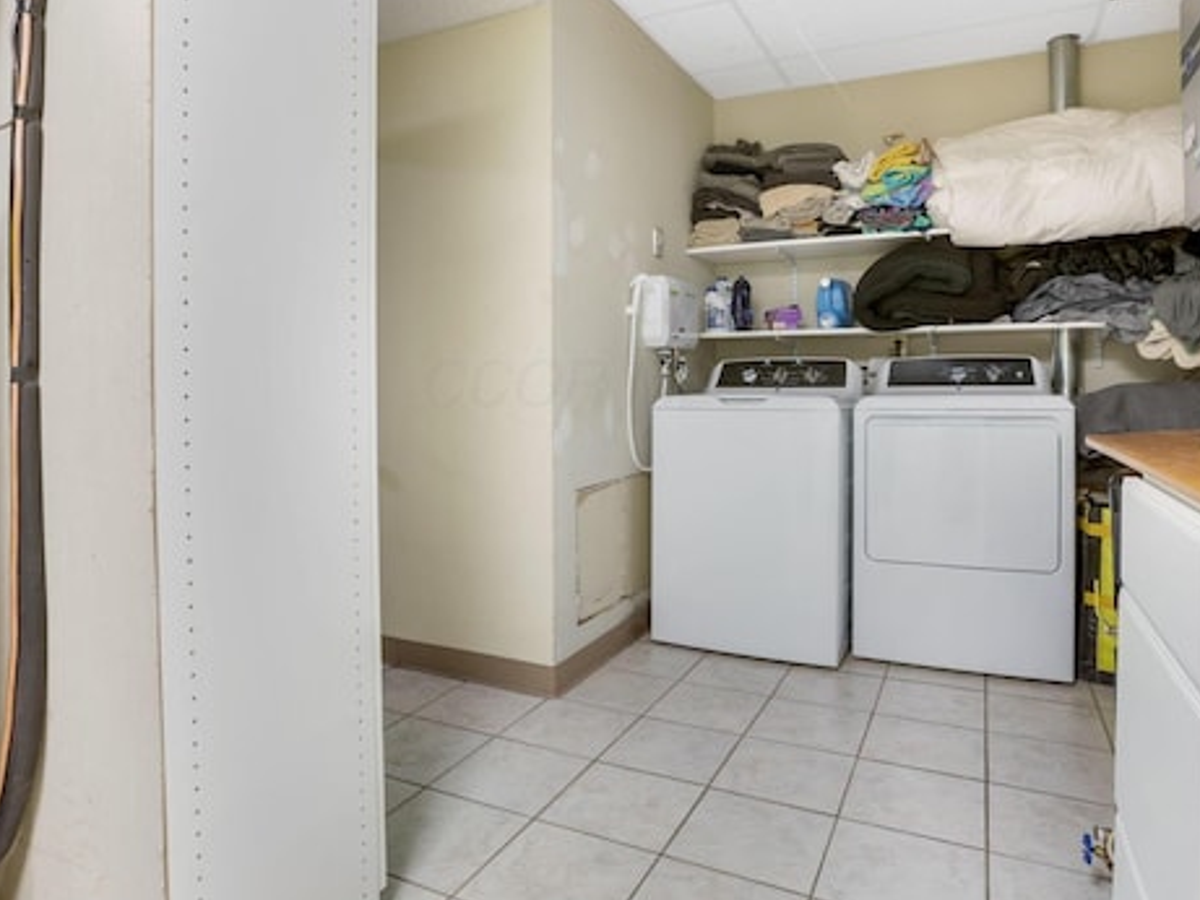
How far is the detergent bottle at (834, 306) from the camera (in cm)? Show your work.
Edges: (834, 277), (834, 329)
Actual size ≈ 23.8 cm
Apparent size = 329 - 277 = 52 px
Focal length ≈ 750 px
Distance from the camera = focal length × actual size / apparent size = 750 × 23.8 / 52 = 343.3 cm
